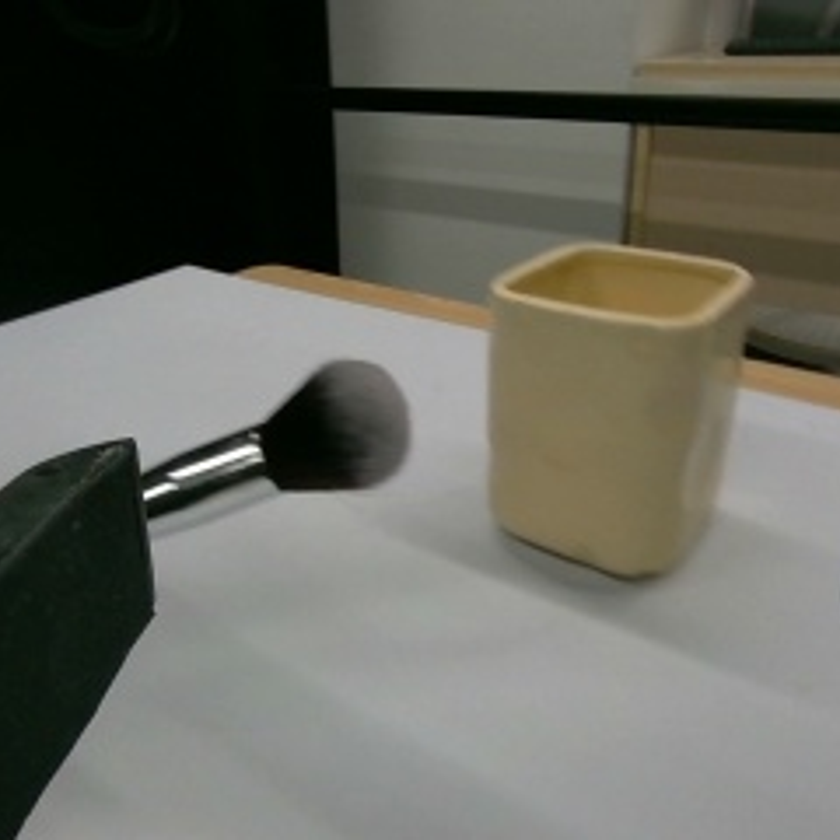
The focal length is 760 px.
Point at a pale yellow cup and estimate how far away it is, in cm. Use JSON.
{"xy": [617, 330], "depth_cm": 25.0}
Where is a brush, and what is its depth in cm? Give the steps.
Location: (327, 446)
Opposite edges: (164, 462), (408, 413)
Apparent size = √((408 - 164)² + (462 - 413)²) = 249 px
Actual size ≈ 6.6 cm
Depth = focal length · actual size / apparent size = 760 · 6.6 / 249 = 20.1 cm
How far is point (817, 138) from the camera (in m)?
1.290
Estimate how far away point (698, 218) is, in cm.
147.1
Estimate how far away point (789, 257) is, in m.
1.406
